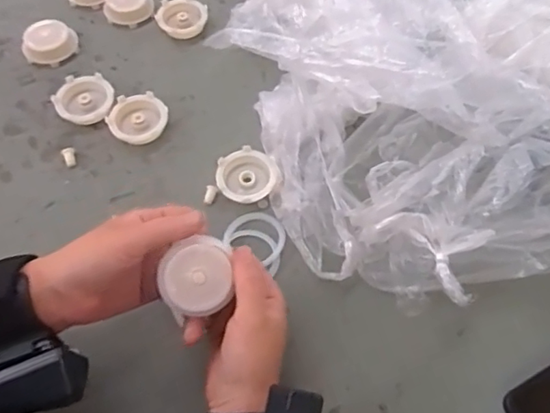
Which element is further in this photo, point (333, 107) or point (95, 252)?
point (333, 107)

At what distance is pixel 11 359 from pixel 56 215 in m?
0.162

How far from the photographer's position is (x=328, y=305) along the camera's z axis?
0.457 meters

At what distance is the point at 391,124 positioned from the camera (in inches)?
19.45

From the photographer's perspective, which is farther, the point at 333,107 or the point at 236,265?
the point at 333,107

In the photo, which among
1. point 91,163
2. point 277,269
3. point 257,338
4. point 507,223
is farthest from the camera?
point 91,163

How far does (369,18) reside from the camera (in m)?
0.430

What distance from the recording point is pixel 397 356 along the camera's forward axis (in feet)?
1.430

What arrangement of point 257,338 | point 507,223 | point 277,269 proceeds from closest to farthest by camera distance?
point 257,338 → point 507,223 → point 277,269

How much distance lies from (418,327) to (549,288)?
0.403 ft

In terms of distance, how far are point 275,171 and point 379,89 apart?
12.9 centimetres

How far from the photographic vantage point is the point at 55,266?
0.378m

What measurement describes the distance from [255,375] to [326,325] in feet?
0.326

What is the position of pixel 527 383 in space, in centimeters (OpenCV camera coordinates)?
(19.8, 13.7, 42.1)

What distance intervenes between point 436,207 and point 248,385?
0.189m

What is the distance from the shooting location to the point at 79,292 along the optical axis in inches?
14.85

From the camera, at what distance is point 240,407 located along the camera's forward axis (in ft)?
1.221

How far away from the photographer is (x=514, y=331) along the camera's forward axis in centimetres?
44.1

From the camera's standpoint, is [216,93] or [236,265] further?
[216,93]

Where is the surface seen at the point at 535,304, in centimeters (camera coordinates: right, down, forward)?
(22.1, 8.2, 44.8)

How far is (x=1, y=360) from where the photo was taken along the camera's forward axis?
1.232 feet

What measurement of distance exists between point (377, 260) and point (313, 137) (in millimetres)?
134

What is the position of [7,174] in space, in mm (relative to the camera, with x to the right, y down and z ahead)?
(-246, -33, 527)
